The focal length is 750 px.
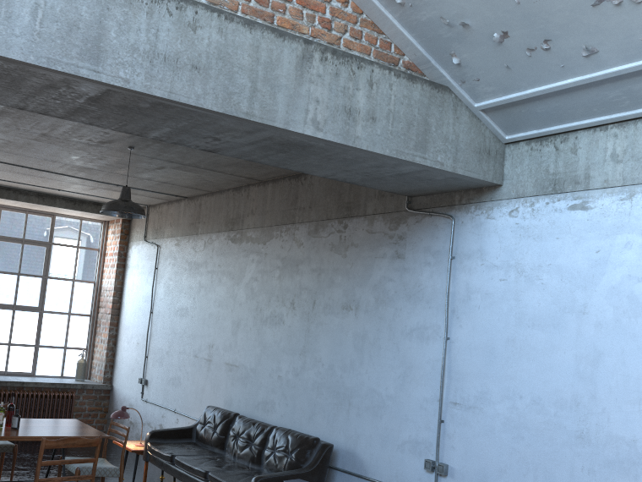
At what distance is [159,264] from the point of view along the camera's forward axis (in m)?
11.8

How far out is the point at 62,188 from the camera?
11.5 meters

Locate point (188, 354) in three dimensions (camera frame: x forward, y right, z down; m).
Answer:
(10.49, -1.87, 1.60)

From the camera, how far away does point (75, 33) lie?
13.8 feet

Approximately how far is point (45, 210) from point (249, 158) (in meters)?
8.00

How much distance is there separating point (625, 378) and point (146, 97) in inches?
144

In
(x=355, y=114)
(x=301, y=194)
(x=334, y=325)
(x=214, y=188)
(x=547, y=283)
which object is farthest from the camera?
(x=214, y=188)

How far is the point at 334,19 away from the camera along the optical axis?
5.44 meters

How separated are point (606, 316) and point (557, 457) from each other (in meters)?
1.08

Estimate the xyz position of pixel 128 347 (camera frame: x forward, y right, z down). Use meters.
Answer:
(12.31, -3.20, 1.78)

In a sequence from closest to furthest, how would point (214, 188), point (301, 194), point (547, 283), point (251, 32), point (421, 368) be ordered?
1. point (251, 32)
2. point (547, 283)
3. point (421, 368)
4. point (301, 194)
5. point (214, 188)

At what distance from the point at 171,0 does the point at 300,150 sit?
1532 millimetres

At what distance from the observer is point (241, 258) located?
965 cm

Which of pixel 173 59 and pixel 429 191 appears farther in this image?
pixel 429 191

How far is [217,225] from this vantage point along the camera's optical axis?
10312mm

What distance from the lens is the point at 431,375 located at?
6625mm

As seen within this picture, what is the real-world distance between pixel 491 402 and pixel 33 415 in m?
8.51

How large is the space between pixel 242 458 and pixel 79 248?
6589mm

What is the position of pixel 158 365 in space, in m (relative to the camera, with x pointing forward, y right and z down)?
(11.27, -2.47, 1.89)

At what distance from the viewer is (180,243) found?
442 inches

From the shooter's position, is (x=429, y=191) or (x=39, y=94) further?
(x=429, y=191)

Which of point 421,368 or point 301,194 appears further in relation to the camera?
point 301,194

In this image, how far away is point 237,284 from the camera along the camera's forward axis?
963 cm
